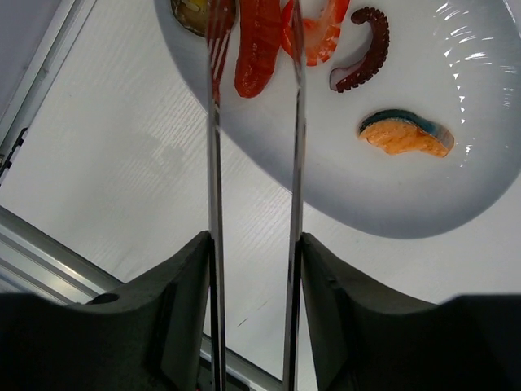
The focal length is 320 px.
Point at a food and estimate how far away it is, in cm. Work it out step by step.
Location: (396, 130)
Endpoints: (359, 130), (451, 134)
Span in the image = √((451 - 359)² + (134 - 130)²) = 92 px
Real span ≈ 7.7 cm
Distance = focal length · real span / span in the image = 320 · 7.7 / 92 = 26.8 cm
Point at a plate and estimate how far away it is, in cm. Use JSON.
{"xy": [451, 69], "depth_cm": 24.2}
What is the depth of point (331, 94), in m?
0.25
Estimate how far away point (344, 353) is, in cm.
7.1
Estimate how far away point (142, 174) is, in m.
0.29
